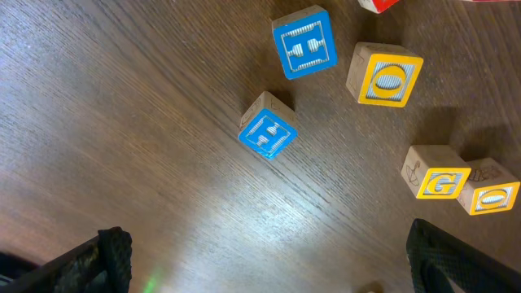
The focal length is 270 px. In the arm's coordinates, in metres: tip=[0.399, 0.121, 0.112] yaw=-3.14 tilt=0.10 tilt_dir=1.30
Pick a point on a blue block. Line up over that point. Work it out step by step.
Blue block: at (269, 133)
Where the gripper would land: (264, 125)
Gap right in the picture ≈ 0.003 m
Gap up in the picture ≈ -0.006 m
Picture right, in the arm's axes = (cos(yaw), sin(yaw)) = (cos(-3.14), sin(-3.14)) = (-1.000, -0.002)
Picture up, in the arm's axes = (-sin(yaw), cos(yaw)) = (0.002, -1.000)
Move = gap right × picture right + gap up × picture up = 0.003 × (-1.000, -0.002) + (-0.006) × (0.002, -1.000) = (-0.003, 0.006) m
Goal = tip + move = (0.399, 0.121) + (-0.003, 0.006) = (0.396, 0.127) m
Length of the move = √((-0.003)² + 0.006²) = 0.007 m
Lined up to begin with (within 0.02 m)? 0.007 < 0.02, so yes
